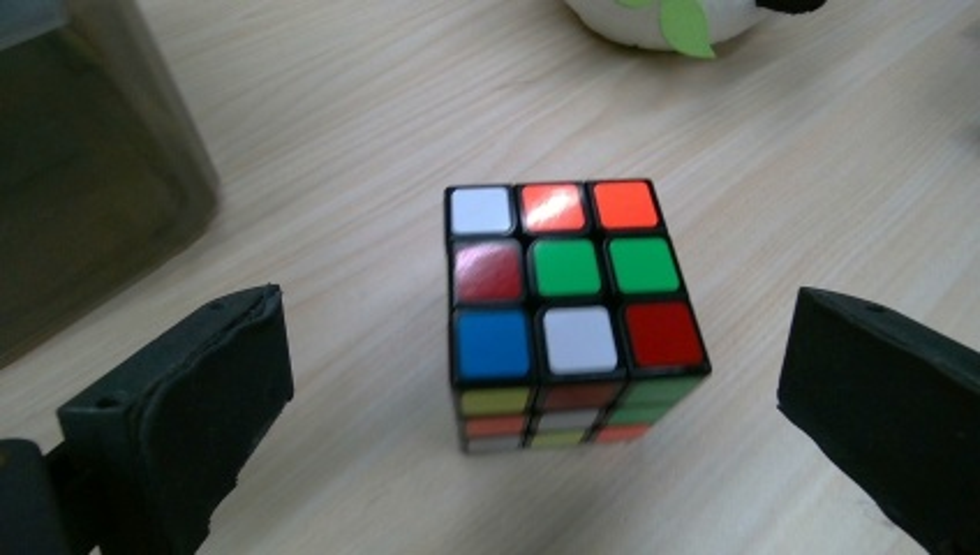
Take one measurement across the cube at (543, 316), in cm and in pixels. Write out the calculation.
Real size ~ 5.5 cm
Opposite edges: (449, 320), (691, 310)
Size in the image = sqrt((691 - 449)**2 + (320 - 310)**2) = 242 px
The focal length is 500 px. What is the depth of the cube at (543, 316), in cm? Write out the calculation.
Distance from the camera = focal length * real size / size in the image = 500 * 5.5 / 242 = 11.4 cm
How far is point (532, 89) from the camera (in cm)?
24.3
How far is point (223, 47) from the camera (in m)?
0.256
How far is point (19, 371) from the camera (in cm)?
16.3
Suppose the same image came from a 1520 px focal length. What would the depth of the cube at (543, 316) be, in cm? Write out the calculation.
Distance from the camera = focal length * real size / size in the image = 1520 * 5.5 / 242 = 34.5 cm
